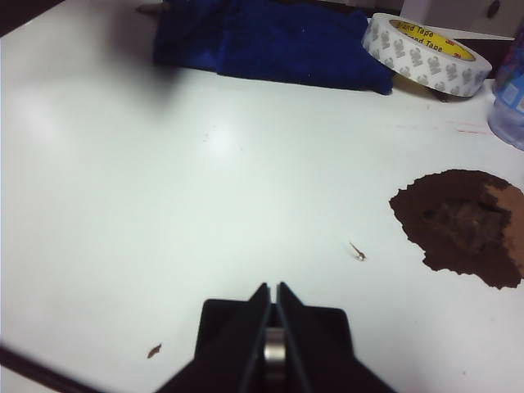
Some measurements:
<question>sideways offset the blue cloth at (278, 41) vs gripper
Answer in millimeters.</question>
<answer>right: 14 mm</answer>
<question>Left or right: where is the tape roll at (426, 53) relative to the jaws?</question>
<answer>right</answer>
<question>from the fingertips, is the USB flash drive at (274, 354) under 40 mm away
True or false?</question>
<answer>true</answer>
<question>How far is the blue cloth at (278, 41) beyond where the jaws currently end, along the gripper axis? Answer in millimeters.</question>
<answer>296 mm</answer>
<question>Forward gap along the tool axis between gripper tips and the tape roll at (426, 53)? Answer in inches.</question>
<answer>10.0 in</answer>
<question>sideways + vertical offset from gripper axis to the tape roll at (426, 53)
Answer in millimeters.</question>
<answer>right: 131 mm and up: 22 mm</answer>
